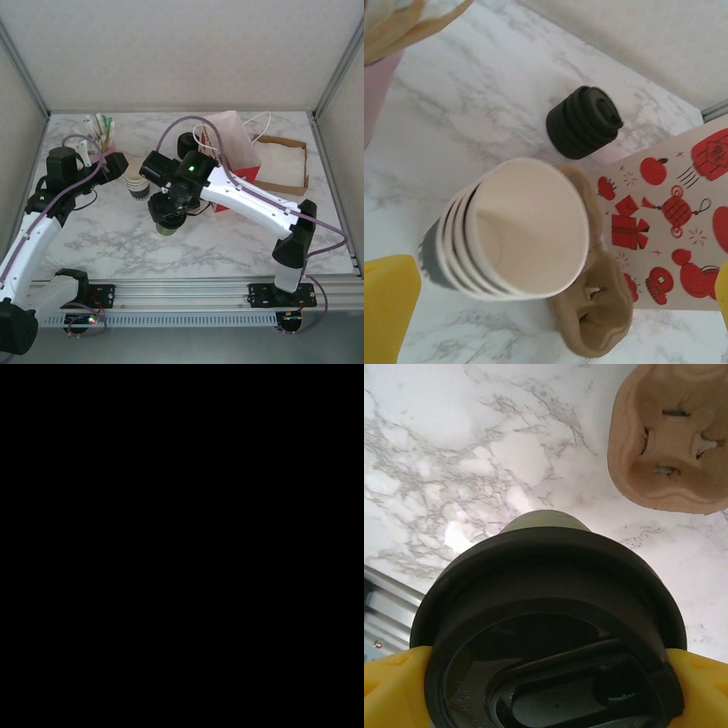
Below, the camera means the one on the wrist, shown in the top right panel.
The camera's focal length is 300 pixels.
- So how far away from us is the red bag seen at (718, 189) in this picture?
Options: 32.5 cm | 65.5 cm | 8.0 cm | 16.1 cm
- 32.5 cm
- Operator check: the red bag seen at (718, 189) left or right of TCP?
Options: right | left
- right
